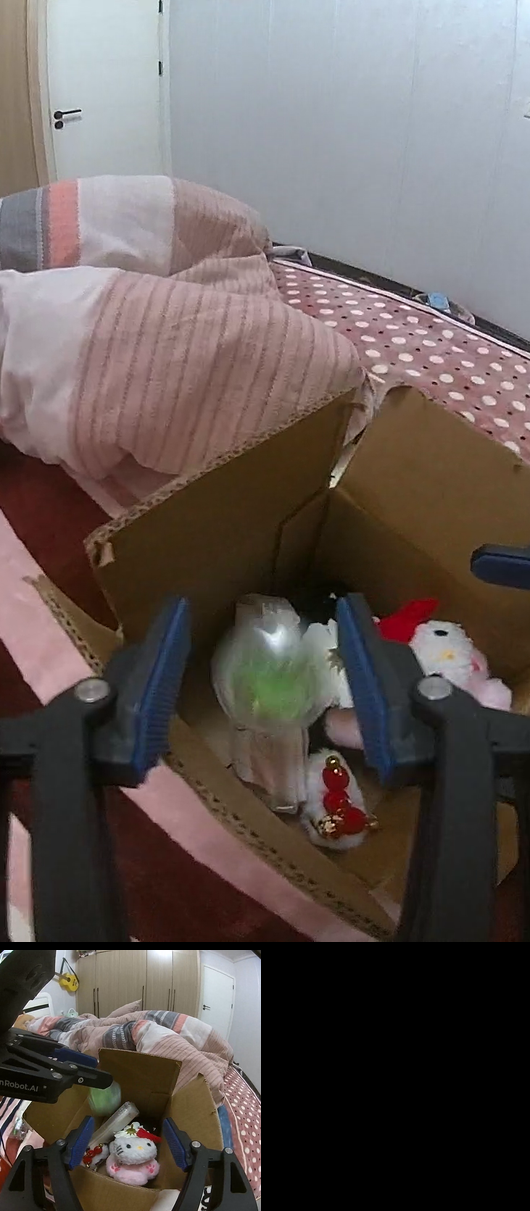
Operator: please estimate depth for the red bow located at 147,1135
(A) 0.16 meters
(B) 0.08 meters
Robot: (A) 0.16 meters
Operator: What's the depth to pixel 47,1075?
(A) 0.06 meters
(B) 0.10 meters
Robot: (A) 0.06 meters
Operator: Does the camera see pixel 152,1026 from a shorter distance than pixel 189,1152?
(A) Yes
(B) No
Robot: (B) No
